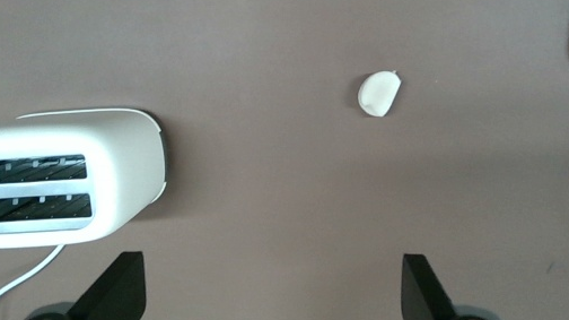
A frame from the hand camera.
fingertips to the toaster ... 0.429 m
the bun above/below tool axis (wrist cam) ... up 0.053 m
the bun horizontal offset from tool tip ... right 0.112 m
